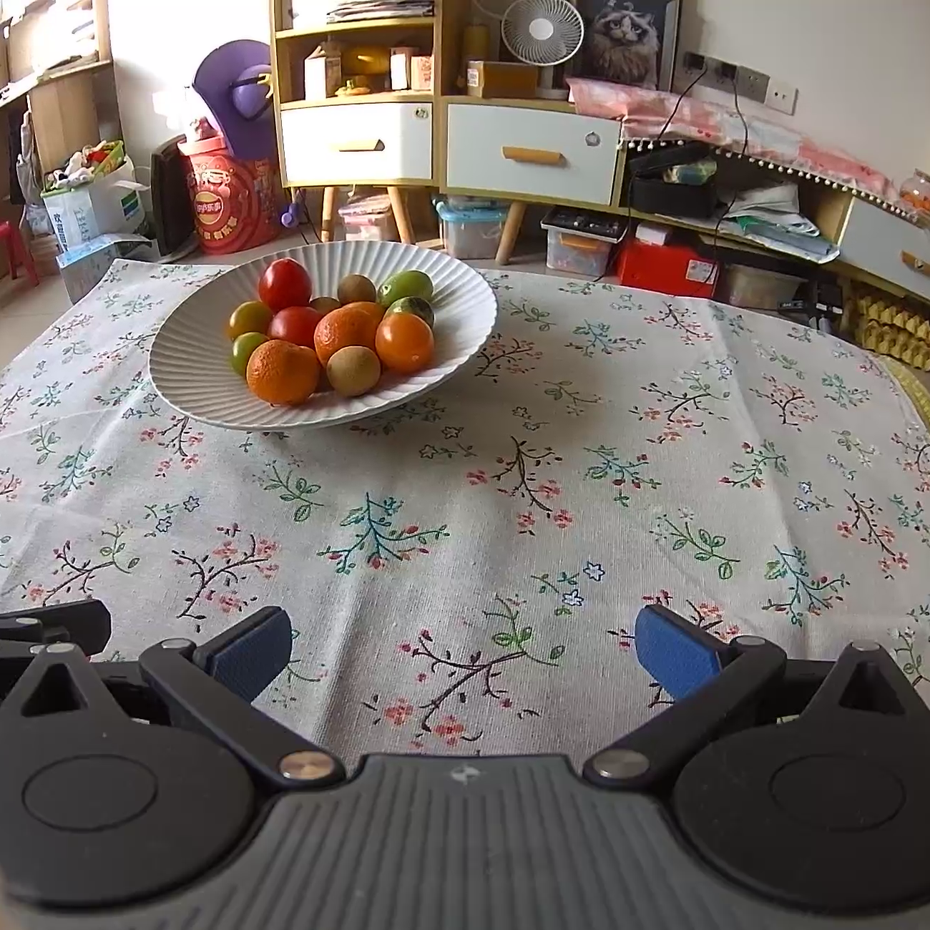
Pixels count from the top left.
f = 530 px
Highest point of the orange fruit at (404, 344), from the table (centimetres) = 5.2
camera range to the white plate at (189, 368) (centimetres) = 27.5
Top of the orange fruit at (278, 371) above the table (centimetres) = 5.3
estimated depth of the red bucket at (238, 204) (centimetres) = 116.9
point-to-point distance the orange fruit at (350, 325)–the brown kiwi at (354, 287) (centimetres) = 6.7
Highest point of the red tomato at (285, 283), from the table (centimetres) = 5.9
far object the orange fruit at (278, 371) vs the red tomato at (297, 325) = red tomato
